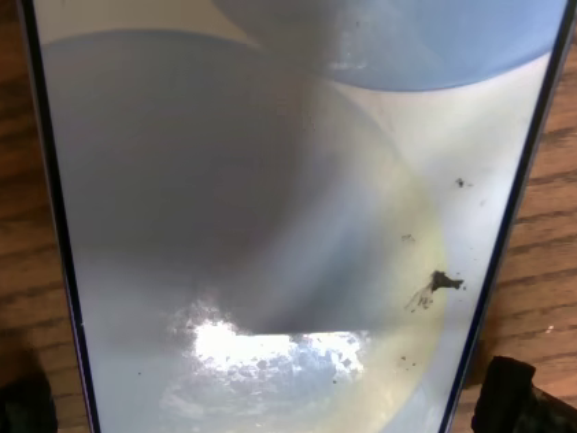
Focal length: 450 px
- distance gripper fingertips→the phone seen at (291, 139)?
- 0.057 m
